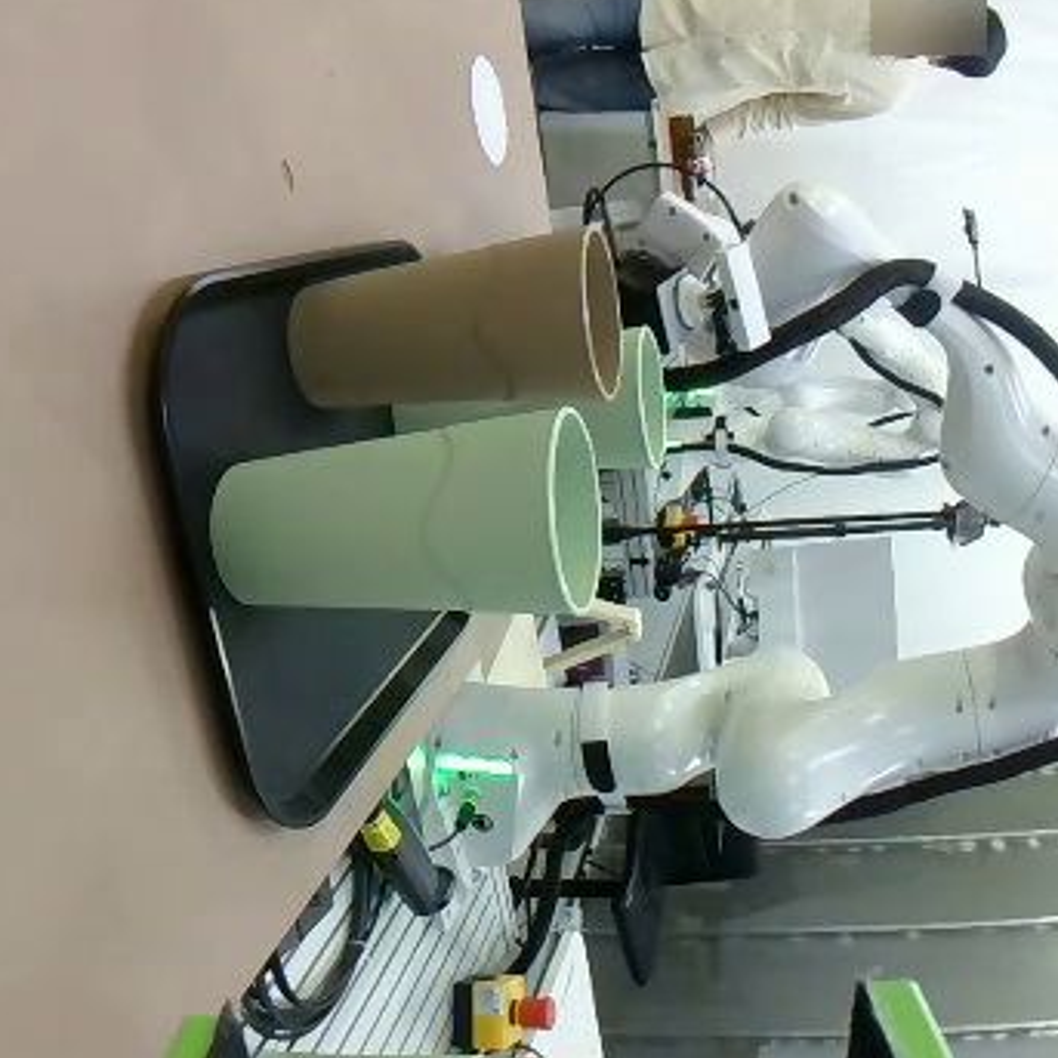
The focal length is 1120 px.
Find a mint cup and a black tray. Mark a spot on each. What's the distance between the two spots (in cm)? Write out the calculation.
Mint cup: at (476, 513), depth ≈ 41.6 cm
Black tray: at (313, 683), depth ≈ 59.6 cm
Offset across the image ≈ 12.4 cm
Depth offset = 59.6 - 41.6 = 18.0 cm
Distance = √(offset across the image² + depth offset²) = √(12.4² + 18.0²) = 21.9 cm
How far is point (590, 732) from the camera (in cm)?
103.5
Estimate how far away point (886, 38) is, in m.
1.935
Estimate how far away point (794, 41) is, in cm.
196.7
